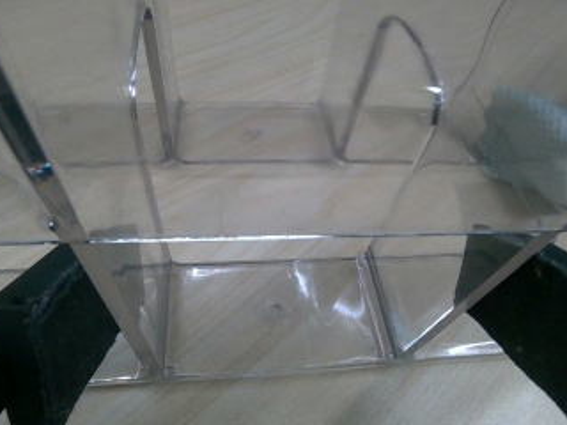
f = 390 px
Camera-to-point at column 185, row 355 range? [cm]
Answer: about 11.6 centimetres
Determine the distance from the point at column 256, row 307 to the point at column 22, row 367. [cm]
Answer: about 8.0 centimetres
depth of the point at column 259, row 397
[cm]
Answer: about 12.0 centimetres
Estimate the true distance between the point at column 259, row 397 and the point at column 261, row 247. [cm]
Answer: about 5.8 centimetres
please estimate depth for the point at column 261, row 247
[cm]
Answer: about 15.8 centimetres
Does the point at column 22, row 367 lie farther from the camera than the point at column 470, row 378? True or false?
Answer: false
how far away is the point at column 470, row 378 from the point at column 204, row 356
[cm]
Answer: about 9.0 centimetres
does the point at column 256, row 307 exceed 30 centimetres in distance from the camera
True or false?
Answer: false
